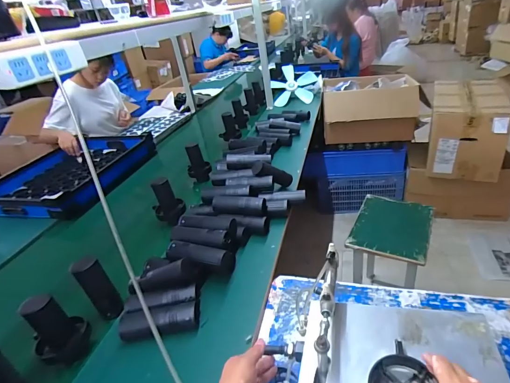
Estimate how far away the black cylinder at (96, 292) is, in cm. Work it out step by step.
Opposite edges: (79, 260), (118, 316)
True size ≈ 16.1 cm
Size in pixels = √((118 − 79)² + (316 − 260)²) = 68 px
Focal length ≈ 320 px
Depth = focal length × true size / size in pixels = 320 × 16.1 / 68 = 75.8 cm
